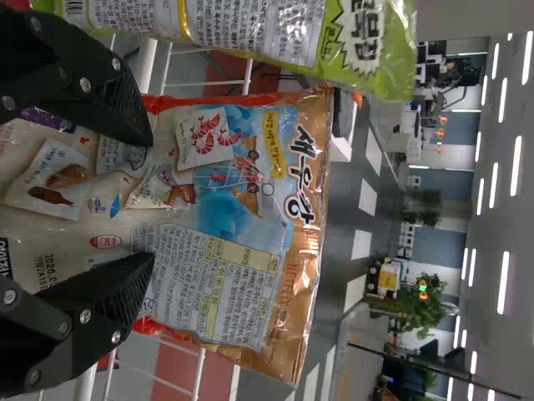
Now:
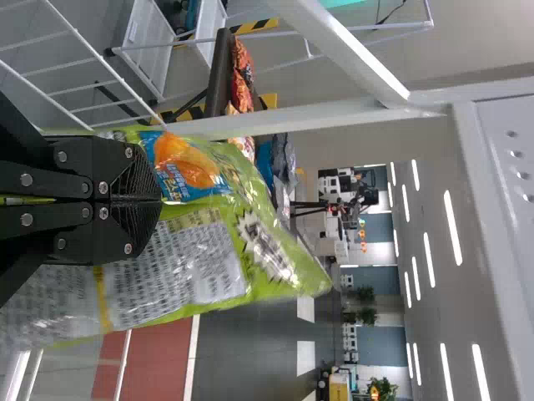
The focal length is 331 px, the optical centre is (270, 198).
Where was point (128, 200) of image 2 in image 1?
moved
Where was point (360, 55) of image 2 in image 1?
out of view
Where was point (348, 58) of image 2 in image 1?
out of view
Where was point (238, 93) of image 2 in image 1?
out of view
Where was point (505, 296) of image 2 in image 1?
out of view
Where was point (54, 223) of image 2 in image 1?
on the gripper
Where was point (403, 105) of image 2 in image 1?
out of view
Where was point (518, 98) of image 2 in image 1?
out of view
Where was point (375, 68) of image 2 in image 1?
out of view
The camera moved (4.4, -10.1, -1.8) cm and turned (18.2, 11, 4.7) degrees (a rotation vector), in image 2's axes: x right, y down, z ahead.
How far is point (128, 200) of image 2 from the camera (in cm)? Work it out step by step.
In image 1: it moved, so can't triangulate
Estimated depth ≈ 13.9 cm
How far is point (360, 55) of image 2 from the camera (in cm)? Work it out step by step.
In image 1: out of view, so can't triangulate
Estimated depth ≈ 20.8 cm
